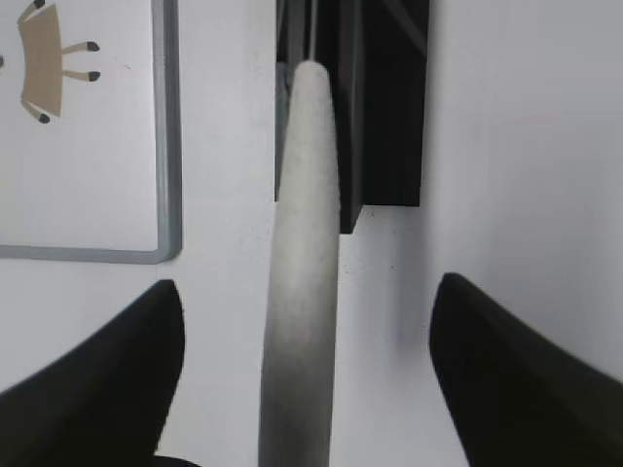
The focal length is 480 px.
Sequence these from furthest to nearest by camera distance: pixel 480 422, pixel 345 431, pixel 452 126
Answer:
pixel 345 431 > pixel 452 126 > pixel 480 422

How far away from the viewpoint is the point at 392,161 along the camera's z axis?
9.79 inches

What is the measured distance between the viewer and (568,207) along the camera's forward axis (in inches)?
9.55

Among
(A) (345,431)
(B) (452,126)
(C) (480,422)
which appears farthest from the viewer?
(A) (345,431)

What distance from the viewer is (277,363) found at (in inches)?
4.66

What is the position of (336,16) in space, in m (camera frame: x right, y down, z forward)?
(0.006, -0.052, 0.126)

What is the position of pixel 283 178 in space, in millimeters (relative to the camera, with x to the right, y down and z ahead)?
(-8, -10, 125)

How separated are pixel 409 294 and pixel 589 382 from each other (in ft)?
0.608

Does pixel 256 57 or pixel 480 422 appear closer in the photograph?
pixel 480 422

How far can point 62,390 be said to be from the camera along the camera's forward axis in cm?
7.4

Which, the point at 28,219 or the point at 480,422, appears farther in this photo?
the point at 28,219

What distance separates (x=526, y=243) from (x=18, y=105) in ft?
0.939

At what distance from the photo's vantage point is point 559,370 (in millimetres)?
79

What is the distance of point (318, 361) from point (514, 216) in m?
0.167

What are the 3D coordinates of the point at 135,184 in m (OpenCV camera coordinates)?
(-0.099, -0.018, 0.268)

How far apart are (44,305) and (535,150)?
292 millimetres

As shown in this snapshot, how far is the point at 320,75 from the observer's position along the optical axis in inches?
4.86

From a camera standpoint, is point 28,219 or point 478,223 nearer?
point 478,223

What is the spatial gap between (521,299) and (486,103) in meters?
0.103

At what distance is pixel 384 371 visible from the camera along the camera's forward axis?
0.268 m

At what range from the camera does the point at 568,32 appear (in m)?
0.231

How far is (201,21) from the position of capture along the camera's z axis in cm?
25.6

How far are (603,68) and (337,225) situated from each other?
185mm
